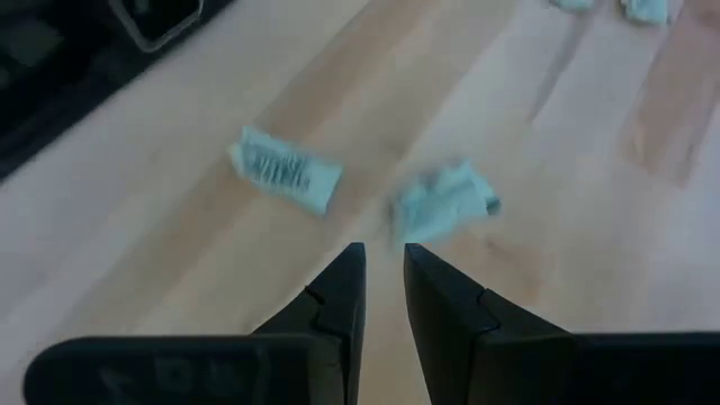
Of the spot at pixel x=567, y=66 and the spot at pixel x=477, y=208, the more remote from the camera is the spot at pixel x=567, y=66.
Of the spot at pixel x=455, y=135 and the spot at pixel x=378, y=294, the one farther from the camera is the spot at pixel x=455, y=135.
The range from the camera to the spot at pixel x=568, y=224 is 182 mm.
Looking through the camera, the spot at pixel x=588, y=267 is about 174 mm away.
From the lens, the spot at pixel x=194, y=206 is about 170 mm away.
Measured in 3D, the distance from the spot at pixel x=567, y=66 to the spot at pixel x=455, y=135 is 94 mm.
